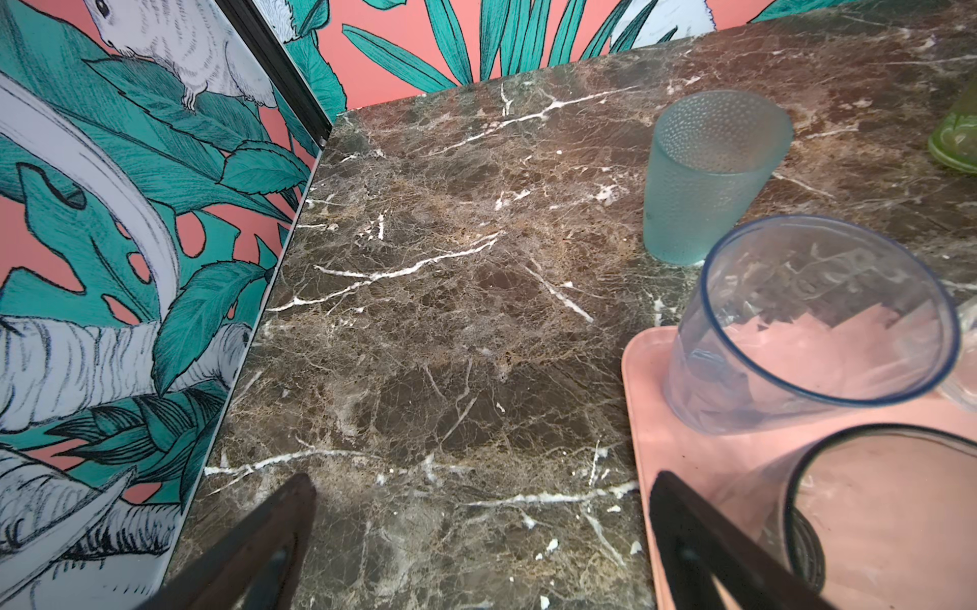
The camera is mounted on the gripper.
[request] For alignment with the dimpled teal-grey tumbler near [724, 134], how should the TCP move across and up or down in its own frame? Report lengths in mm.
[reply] It's 169 millimetres to the right and 75 millimetres up.
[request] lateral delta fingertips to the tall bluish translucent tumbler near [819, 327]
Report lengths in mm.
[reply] Probably 180 millimetres to the right.
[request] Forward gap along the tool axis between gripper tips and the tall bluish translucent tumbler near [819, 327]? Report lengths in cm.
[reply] 8.9 centimetres or so.
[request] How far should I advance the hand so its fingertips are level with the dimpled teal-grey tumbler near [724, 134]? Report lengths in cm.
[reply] Still 18.8 centimetres.
